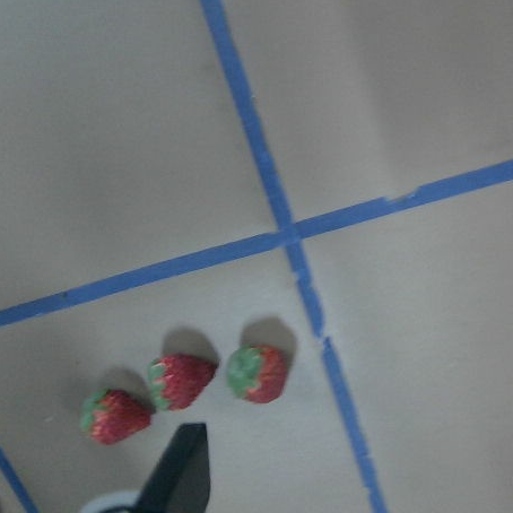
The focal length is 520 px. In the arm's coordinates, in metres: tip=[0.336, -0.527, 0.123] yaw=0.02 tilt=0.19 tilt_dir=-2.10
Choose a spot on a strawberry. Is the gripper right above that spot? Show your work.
Strawberry: pixel (113, 416)
Going straight down, the gripper lands at: (372, 288)
Offset right in the picture ≈ -0.146 m
Offset up in the picture ≈ -0.073 m
Picture right, in the arm's axes = (cos(yaw), sin(yaw)) = (cos(0.02), sin(0.02)) = (1.000, 0.020)
Picture up, in the arm's axes = (-sin(yaw), cos(yaw)) = (-0.020, 1.000)
Move = offset right × picture right + offset up × picture up = -0.146 × (1.000, 0.020) + (-0.073) × (-0.020, 1.000) = (-0.145, -0.076) m
Target = tip + move = (0.336, -0.527) + (-0.145, -0.076) = (0.191, -0.603) m
Length of the move = √((-0.145)² + (-0.076)²) = 0.164 m
Lined up (within 0.02 m)? 0.164 ≥ 0.02, so no
